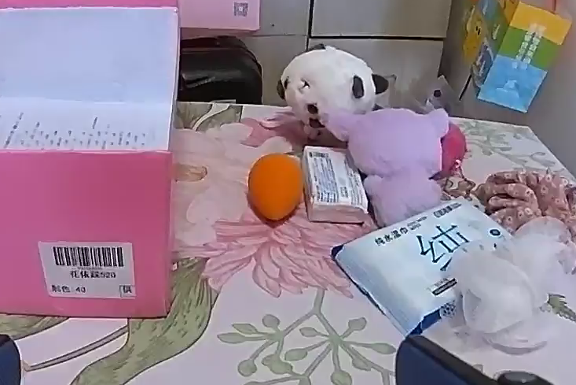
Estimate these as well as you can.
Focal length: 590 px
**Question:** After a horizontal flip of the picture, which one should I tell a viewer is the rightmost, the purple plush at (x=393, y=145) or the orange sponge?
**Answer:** the orange sponge

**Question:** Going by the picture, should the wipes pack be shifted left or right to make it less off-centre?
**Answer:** left

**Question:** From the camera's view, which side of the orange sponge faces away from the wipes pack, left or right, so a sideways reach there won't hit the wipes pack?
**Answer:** left

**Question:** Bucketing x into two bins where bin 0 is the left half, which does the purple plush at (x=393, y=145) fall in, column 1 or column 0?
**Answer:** column 1

